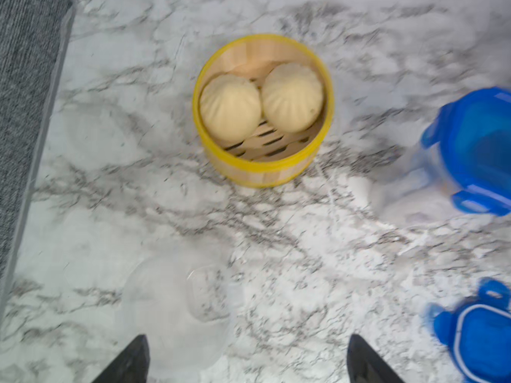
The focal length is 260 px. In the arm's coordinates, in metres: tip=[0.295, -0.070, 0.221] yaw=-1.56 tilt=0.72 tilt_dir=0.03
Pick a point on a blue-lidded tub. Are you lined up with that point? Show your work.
Blue-lidded tub: pixel (486, 161)
Where the gripper would land if lowered vertically: (244, 296)
Gap right in the picture: about 0.169 m
Gap up in the picture: about 0.095 m
Picture right, in the arm's axes = (cos(yaw), sin(yaw)) = (cos(-1.56), sin(-1.56)) = (0.011, -1.000)
Picture up, in the arm's axes = (-sin(yaw), cos(yaw)) = (1.000, 0.011)
Move = gap right * picture right + gap up * picture up = 0.169 * (0.011, -1.000) + 0.095 * (1.000, 0.011) = (0.097, -0.168) m
Target = tip + move = (0.295, -0.070) + (0.097, -0.168) = (0.392, -0.238) m
Distance to move = sqrt(0.097^2 + (-0.168)^2) = 0.194 m
Lined up (within 0.02 m)? 0.194 >= 0.02, so no
